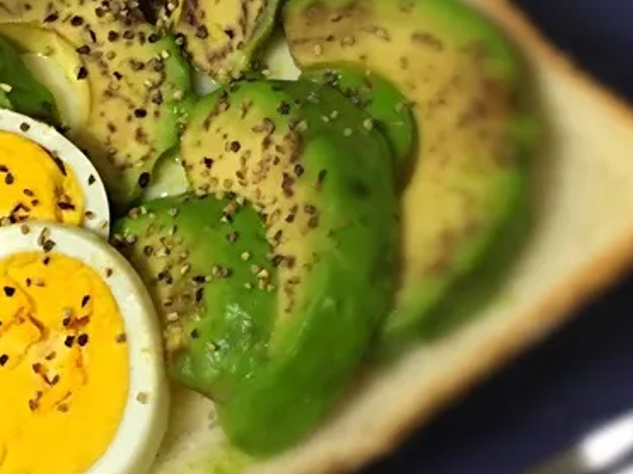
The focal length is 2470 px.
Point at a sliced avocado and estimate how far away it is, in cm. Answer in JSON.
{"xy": [304, 239], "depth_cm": 38.0}
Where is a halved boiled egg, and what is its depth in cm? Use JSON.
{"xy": [31, 375], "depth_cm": 38.4}
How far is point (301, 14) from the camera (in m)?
0.405
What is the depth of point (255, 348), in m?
0.381
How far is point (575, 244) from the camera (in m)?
0.400
